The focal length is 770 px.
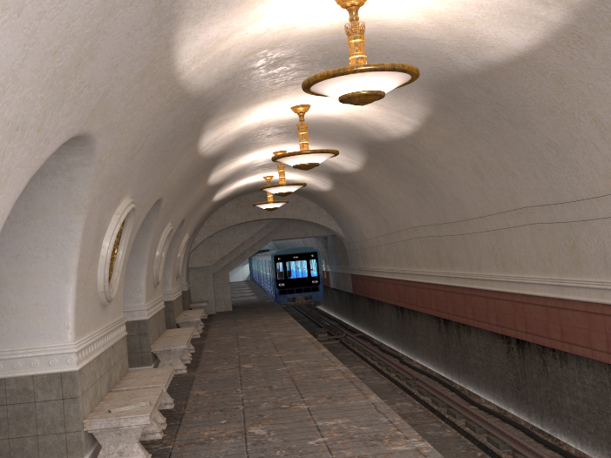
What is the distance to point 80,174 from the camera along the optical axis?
6.34 m

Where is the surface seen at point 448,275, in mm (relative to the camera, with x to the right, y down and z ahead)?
(2697, 880, 14777)

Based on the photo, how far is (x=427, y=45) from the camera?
803cm

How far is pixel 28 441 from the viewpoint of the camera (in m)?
6.86

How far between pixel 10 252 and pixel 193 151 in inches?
181

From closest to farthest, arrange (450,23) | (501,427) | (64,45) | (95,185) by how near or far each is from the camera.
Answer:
(64,45), (95,185), (450,23), (501,427)

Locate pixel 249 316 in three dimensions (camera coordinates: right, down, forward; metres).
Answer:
(-1.76, 2.76, 24.33)

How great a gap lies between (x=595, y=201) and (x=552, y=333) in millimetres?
2528

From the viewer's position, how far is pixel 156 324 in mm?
14314

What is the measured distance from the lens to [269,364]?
43.4 feet

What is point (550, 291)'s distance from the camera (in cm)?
1021

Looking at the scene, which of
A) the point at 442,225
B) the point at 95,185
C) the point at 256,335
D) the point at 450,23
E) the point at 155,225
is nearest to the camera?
the point at 95,185

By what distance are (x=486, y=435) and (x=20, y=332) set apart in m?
7.11

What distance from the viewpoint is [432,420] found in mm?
13105

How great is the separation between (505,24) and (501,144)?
9.91 ft

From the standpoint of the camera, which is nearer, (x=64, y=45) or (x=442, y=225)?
(x=64, y=45)

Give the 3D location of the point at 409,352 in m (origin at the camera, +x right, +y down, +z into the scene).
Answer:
(2.56, 3.05, 19.36)

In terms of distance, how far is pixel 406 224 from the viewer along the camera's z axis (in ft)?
55.7

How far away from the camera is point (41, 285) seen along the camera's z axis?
6.90 meters

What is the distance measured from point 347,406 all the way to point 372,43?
164 inches

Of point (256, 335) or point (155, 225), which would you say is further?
point (256, 335)

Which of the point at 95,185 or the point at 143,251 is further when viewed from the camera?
the point at 143,251

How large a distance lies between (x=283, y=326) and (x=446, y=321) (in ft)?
18.2
